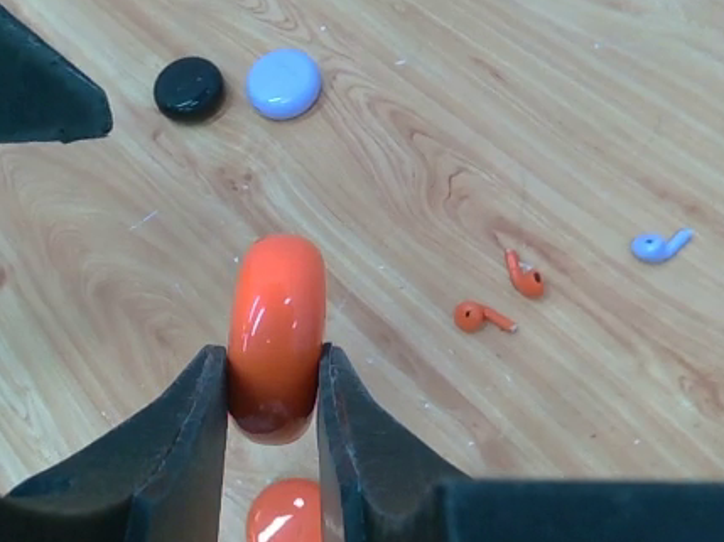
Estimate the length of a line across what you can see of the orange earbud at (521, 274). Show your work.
True size ≈ 3.0 cm
Endpoints: (504, 257), (541, 294)
Size in pixels = sqrt((541 - 504)^2 + (294 - 257)^2) = 52 px
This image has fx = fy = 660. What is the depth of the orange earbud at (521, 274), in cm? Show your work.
Depth = focal length * true size / size in pixels = 660 * 3.0 / 52 = 38.1 cm
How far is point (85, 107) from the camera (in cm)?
18.9
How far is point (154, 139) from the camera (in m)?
0.453
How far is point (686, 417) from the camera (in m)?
0.329
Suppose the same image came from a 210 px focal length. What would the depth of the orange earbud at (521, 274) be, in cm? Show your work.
Depth = focal length * true size / size in pixels = 210 * 3.0 / 52 = 12.1 cm
